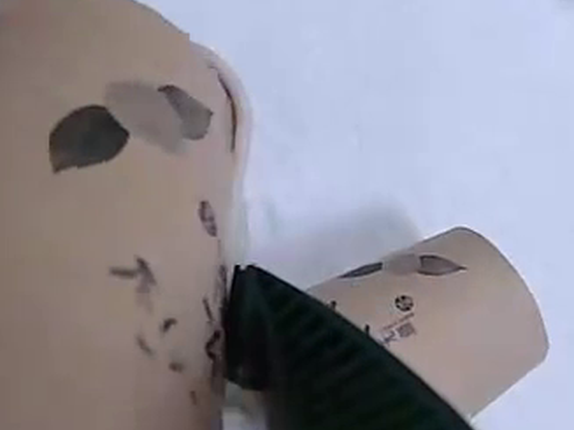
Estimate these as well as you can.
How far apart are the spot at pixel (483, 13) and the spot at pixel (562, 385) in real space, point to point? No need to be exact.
15cm

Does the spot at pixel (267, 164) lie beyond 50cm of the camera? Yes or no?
No

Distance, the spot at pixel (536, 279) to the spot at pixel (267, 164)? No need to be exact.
11cm

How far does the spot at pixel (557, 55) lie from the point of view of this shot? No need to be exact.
31cm

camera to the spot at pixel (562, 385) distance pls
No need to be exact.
30cm

